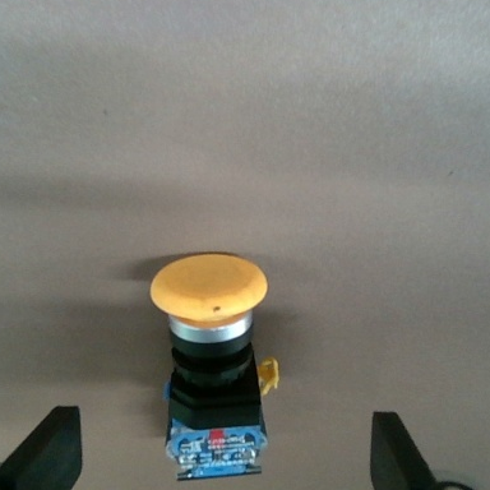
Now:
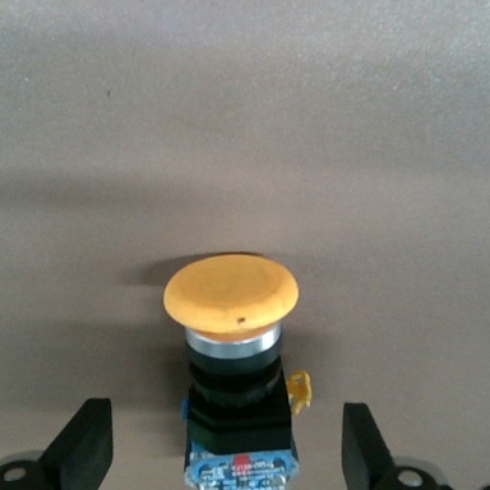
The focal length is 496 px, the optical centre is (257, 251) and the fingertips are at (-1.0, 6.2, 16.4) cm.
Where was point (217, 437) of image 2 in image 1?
[194, 414]
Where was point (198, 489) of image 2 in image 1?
[177, 461]
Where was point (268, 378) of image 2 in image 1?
[241, 361]
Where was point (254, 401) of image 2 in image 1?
[228, 381]
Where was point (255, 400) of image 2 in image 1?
[229, 380]
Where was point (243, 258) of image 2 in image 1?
[220, 257]
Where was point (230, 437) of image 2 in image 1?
[206, 413]
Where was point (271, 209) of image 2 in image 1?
[246, 215]
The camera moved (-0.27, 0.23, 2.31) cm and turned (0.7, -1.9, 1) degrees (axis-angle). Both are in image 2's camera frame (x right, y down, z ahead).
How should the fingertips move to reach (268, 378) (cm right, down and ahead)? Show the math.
Match in image 1: (241, 361)
Lens distortion: small
Without the rotation = (241, 361) rotated by (-0.7, 1.9, -1) degrees = (259, 367)
Shift in y = 367 - 378 = -11 px
Pixels from centre = 367 - 251 = 116 px
Depth = (focal length · move down - pixels from centre · move ahead) / shift = (496 · 0.23 - 116 · 2.31) / (-11) = (114.08 - 267.96) / (-11) = -153.88 / (-11) = 14.0 cm
Right of the camera = (x - centre x) · depth / focal length = (268 - 257) · 14.0 / 496 = 0.3 cm
Down from the camera = (y - centre y) · depth / focal length = (378 - 251) · 14.0 / 496 = 3.6 cm
From the fingertips = (right, down, depth) - fingertips = (0.3, 3.6, 14.0) - (-1.0, 6.2, 16.4) = (1.3, -2.6, -2.4) cm
Between the fingers? no
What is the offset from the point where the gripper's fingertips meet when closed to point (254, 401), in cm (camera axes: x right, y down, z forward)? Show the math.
Match in image 1: (228, 381)
Lens distortion: small
Without the rotation = (228, 381) rotated by (-0.7, 1.9, -1) degrees = (247, 388)
Shift in y = 388 - 401 = -13 px
Pixels from centre = 388 - 251 = 137 px
Depth = (focal length · move down - pixels from centre · move ahead) / shift = (496 · 0.23 - 137 · 2.31) / (-13) = (114.08 - 316.47) / (-13) = -202.39 / (-13) = 15.6 cm
Right of the camera = (x - centre x) · depth / focal length = (254 - 257) · 15.6 / 496 = -0.1 cm
Down from the camera = (y - centre y) · depth / focal length = (401 - 251) · 15.6 / 496 = 4.7 cm
From the fingertips = (right, down, depth) - fingertips = (-0.1, 4.7, 15.6) - (-1.0, 6.2, 16.4) = (0.9, -1.5, -0.8) cm
Between the fingers? maybe
